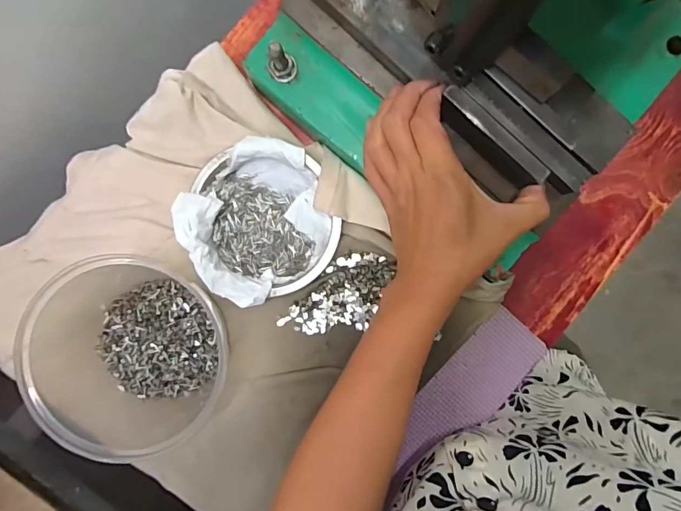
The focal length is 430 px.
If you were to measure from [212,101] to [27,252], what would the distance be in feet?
0.68

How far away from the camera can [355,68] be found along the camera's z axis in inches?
12.49

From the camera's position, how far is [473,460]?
11.90 inches

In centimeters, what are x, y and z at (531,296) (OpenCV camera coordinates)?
(17.4, 3.7, 38.3)

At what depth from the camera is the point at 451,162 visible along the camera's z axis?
0.858 feet

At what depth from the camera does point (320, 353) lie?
37.6 cm

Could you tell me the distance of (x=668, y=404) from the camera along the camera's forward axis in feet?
3.64

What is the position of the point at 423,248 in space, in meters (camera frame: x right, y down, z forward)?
(0.054, -0.005, 0.275)

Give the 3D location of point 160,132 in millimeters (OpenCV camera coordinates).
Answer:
(-151, -104, 377)

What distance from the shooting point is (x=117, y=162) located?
1.275 ft

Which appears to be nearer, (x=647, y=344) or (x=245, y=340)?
(x=245, y=340)

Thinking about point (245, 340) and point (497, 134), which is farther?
point (245, 340)

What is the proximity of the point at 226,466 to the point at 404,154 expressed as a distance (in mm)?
304

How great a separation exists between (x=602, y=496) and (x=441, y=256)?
6.77 inches

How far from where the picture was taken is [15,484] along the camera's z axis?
1.152ft

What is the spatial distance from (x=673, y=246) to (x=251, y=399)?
1.23 metres

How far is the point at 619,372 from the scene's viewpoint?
111.5 cm

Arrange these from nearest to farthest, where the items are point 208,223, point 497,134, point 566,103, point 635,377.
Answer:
point 497,134 → point 566,103 → point 208,223 → point 635,377

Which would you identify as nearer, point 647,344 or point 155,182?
point 155,182

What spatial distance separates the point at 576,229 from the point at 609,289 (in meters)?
0.91

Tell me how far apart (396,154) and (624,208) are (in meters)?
0.24

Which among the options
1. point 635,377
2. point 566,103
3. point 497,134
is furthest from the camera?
point 635,377

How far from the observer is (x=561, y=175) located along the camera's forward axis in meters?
0.27
